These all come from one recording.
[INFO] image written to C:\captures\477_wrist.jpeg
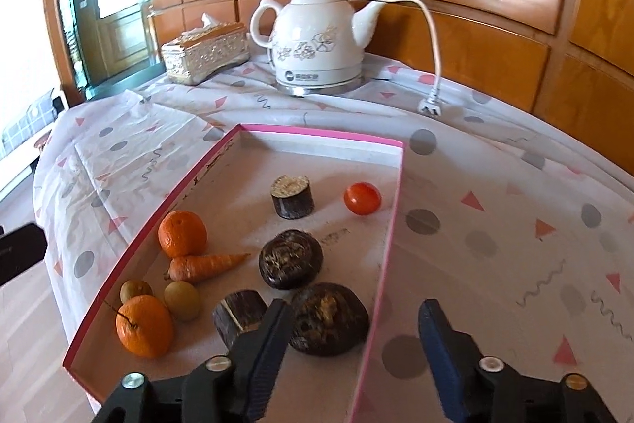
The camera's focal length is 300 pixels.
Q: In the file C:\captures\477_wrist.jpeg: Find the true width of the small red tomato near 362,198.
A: 30 mm
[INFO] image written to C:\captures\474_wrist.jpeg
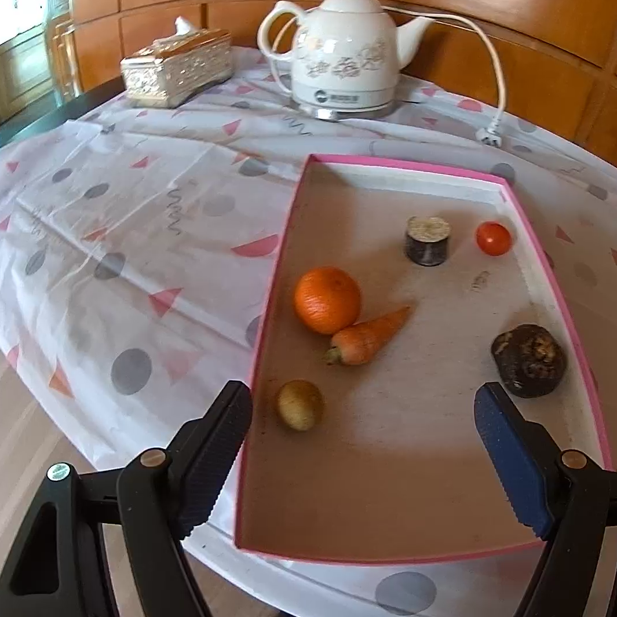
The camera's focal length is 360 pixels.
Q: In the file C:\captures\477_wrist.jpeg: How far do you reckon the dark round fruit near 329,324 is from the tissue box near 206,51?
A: 600 mm
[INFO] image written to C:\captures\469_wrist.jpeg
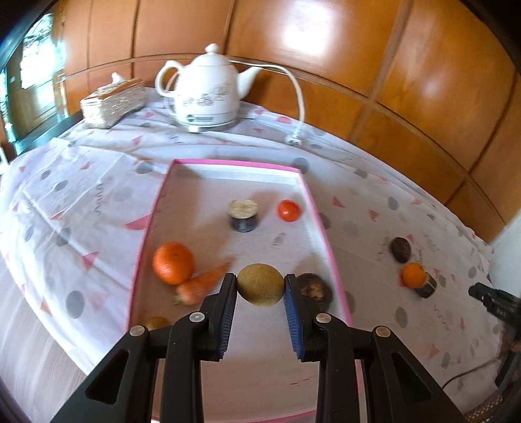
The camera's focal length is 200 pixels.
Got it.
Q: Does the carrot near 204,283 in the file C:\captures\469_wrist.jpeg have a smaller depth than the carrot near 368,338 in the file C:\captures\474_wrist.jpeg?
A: yes
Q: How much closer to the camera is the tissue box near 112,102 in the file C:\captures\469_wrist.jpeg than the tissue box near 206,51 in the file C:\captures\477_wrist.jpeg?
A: 161 mm
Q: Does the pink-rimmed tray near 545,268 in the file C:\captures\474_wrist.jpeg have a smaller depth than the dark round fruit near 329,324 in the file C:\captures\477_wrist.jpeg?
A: no
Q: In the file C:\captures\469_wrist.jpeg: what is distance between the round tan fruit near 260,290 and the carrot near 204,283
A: 81 mm
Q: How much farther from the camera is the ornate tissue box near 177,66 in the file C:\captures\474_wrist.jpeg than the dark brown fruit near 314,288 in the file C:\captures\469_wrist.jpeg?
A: 239 mm
